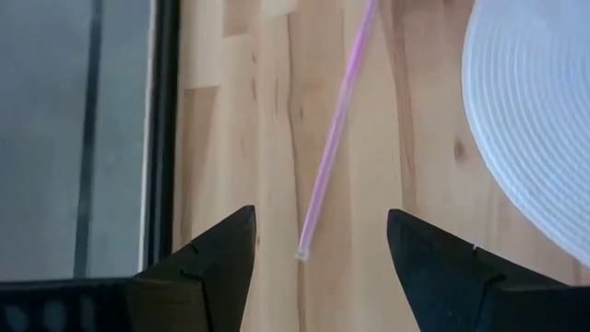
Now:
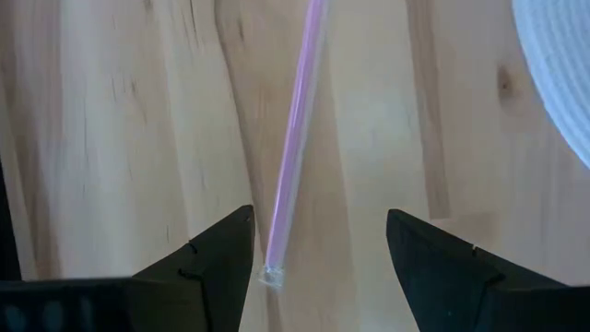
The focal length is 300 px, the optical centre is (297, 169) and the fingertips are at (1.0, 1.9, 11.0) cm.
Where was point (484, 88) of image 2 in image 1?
[444, 151]
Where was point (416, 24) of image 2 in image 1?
[402, 112]
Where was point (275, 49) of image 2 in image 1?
[318, 123]
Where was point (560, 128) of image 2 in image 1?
[499, 181]
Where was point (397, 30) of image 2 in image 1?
[390, 115]
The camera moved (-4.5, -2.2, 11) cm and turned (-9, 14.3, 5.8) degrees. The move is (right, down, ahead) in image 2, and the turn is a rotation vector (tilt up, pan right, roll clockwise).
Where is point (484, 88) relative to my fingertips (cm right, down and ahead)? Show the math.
In image 1: (444, 151)
Lens distortion: small
With the camera's turn undone = (444, 151) rotated by (9, -14.3, -5.8) degrees = (357, 96)
Disparity in x = 357 − 484 = -127 px
Pixels from centre = 357 − 297 = 60 px
Depth = (focal length × move right − pixels from centre × move ahead) / disparity = (300 × (-4.5) − 60 × 11) / (-127) = (-1350 − 660) / (-127) = -2010 / (-127) = 15.8 cm
Right of the camera ≈ 10.0 cm
Down from the camera ≈ -4.3 cm
From the fingertips = (right, down, depth) − fingertips = (10.0, -4.3, 15.8) − (1.0, 1.9, 11.0) = (9.0, -6.2, 4.8) cm
Between the fingers? no
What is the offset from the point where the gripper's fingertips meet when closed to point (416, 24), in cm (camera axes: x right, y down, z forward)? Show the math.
In image 1: (402, 112)
Lens distortion: small
With the camera's turn undone = (402, 112) rotated by (9, -14.3, -5.8) degrees = (317, 59)
Disparity in x = 317 − 416 = -99 px
Pixels from centre = 317 − 297 = 20 px
Depth = (focal length × move right − pixels from centre × move ahead) / disparity = (300 × (-4.5) − 20 × 11) / (-99) = (-1350 − 220) / (-99) = -1570 / (-99) = 15.9 cm
Right of the camera = (x − centre x) × depth / focal length = (416 − 297) × 15.9 / 300 = 6.3 cm
Down from the camera = (y − centre y) × depth / focal length = (24 − 169) × 15.9 / 300 = -7.7 cm
From the fingertips = (right, down, depth) − fingertips = (6.3, -7.7, 15.9) − (1.0, 1.9, 11.0) = (5.3, -9.6, 4.9) cm
Between the fingers? no
